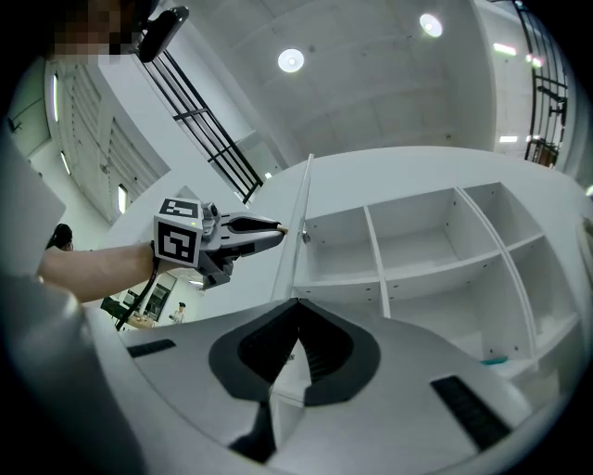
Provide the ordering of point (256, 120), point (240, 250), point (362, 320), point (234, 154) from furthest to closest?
point (256, 120), point (234, 154), point (240, 250), point (362, 320)

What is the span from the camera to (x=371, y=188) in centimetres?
96.0

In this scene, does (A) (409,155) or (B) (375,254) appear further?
(A) (409,155)

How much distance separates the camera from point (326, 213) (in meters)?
0.601

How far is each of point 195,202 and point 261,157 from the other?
13.096 feet

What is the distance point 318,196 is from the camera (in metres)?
1.230

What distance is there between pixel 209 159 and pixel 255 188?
90.7 cm

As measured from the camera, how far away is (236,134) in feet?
8.082

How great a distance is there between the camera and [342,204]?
992 millimetres

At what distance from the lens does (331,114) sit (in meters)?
2.823

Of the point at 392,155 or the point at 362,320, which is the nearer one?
the point at 362,320

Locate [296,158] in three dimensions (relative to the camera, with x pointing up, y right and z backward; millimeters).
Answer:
(2261, -47, -3887)

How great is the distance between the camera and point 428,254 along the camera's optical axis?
48.1cm

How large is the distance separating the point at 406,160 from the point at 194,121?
2.711 meters

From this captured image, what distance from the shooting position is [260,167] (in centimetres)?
373.6

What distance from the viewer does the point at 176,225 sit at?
13.6cm

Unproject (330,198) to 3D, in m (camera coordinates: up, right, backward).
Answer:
(0.295, 0.262, -1.118)

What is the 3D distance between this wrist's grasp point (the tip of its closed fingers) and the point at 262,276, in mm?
843

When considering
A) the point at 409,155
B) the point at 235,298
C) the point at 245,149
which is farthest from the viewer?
the point at 245,149

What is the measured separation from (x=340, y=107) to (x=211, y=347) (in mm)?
4196

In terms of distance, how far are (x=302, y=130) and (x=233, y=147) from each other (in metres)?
2.144

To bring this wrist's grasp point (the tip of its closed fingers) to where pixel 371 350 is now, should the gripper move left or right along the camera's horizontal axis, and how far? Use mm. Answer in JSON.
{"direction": "right", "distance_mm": 38}

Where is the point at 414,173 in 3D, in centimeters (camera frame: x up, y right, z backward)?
(45.2, 87.5, -83.0)

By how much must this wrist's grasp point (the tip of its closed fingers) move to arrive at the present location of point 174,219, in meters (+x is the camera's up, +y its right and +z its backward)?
(0.071, -0.144, -0.031)

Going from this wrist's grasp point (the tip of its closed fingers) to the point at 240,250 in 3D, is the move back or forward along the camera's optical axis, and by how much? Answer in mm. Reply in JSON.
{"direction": "forward", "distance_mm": 100}

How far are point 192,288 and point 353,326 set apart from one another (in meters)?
7.142

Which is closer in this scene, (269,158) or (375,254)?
(375,254)
